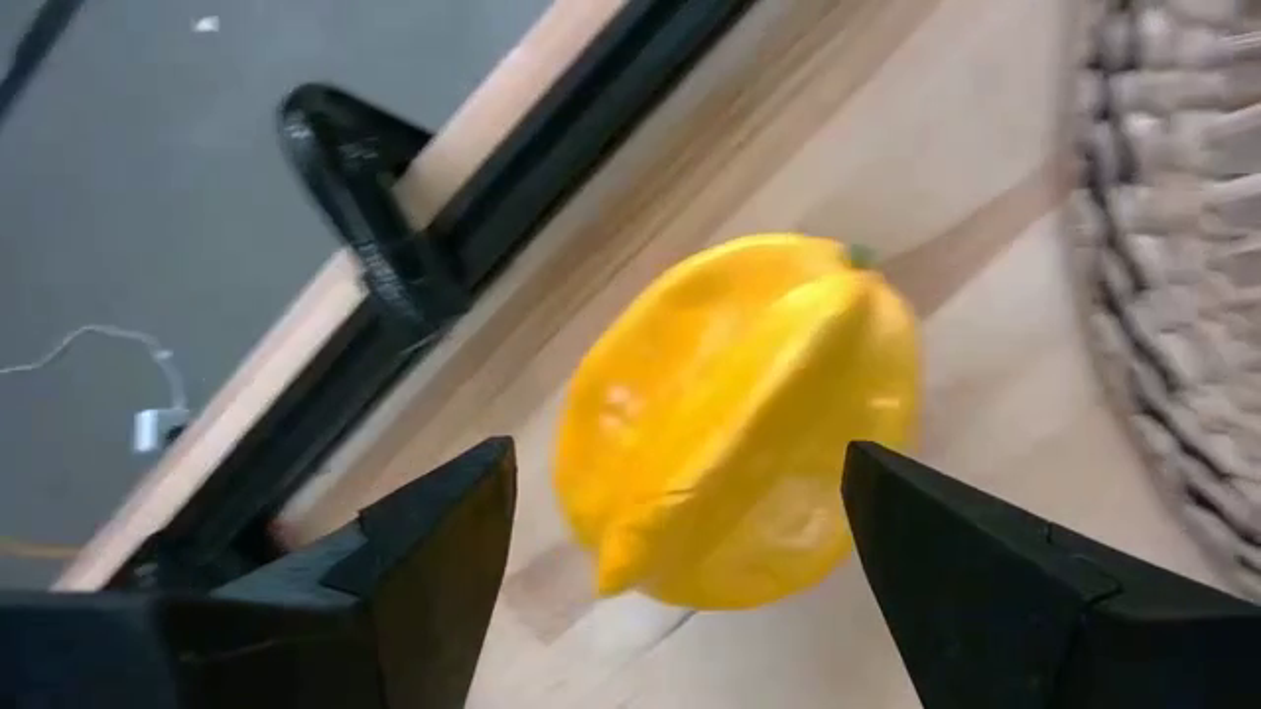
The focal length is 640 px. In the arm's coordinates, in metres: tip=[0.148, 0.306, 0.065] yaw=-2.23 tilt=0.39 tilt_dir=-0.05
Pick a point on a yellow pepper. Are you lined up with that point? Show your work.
Yellow pepper: at (751, 371)
Going straight down, the gripper lands at: (713, 442)
Error right in the picture: about 0.008 m
Error up in the picture: about 0.015 m
Picture right, in the arm's axes = (cos(yaw), sin(yaw)) = (cos(-2.23), sin(-2.23)) = (-0.612, -0.790)
Picture up, in the arm's axes = (-sin(yaw), cos(yaw)) = (0.790, -0.612)
Move = error right * picture right + error up * picture up = 0.008 * (-0.612, -0.790) + 0.015 * (0.790, -0.612) = (0.007, -0.015) m
Goal = tip + move = (0.148, 0.306) + (0.007, -0.015) = (0.155, 0.291) m
Length of the move = sqrt(0.007^2 + (-0.015)^2) = 0.017 m
Lined up (within 0.02 m)? 0.017 < 0.02, so yes
